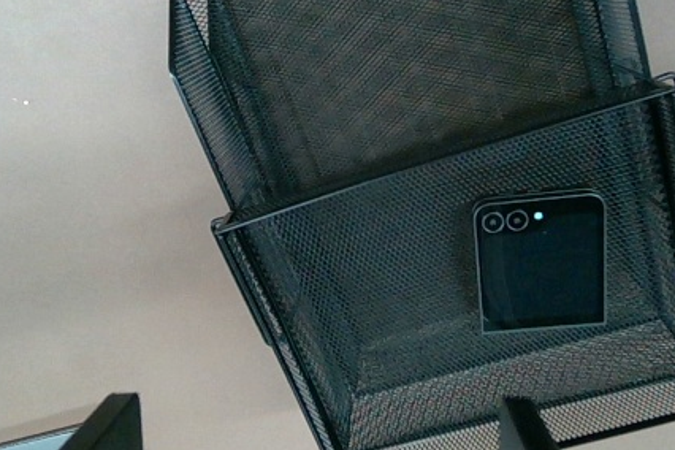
Would the square black phone make it through a 5 inches-wide passage? (Y/N)
Y
please estimate depth for the square black phone
I need it in inches.
13.3 inches.
